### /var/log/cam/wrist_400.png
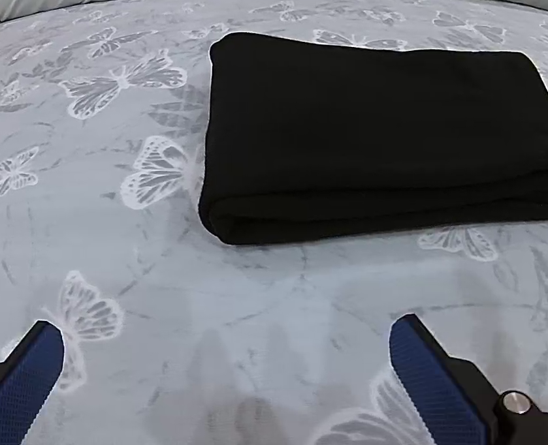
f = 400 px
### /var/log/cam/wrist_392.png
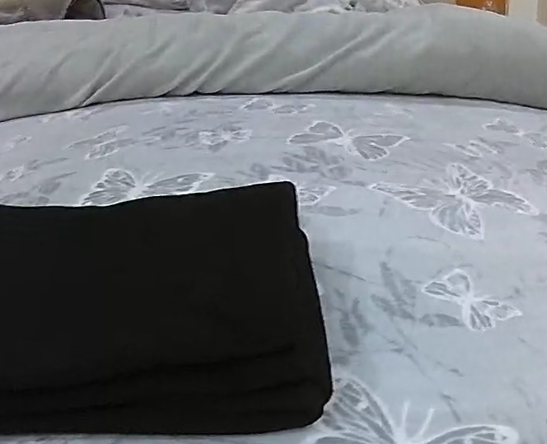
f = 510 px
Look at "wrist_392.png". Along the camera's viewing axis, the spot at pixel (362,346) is 0.30 m out.
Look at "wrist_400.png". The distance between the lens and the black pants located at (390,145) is 0.24 m.
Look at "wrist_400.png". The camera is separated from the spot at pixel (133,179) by 0.29 m.
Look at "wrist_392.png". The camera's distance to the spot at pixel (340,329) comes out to 0.32 m.
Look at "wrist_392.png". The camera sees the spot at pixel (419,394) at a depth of 0.27 m.
